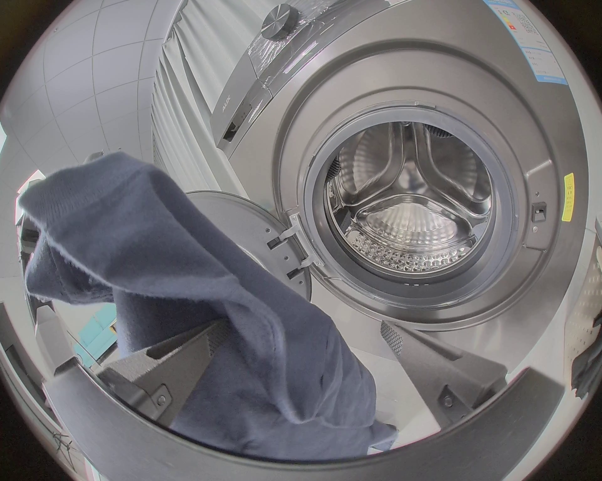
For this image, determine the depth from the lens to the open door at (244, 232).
Roughly 11.8 inches from the viewpoint.
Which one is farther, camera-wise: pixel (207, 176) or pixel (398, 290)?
I think pixel (207, 176).
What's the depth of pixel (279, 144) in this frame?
9.7 inches.
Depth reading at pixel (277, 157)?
It's about 10.5 inches away.
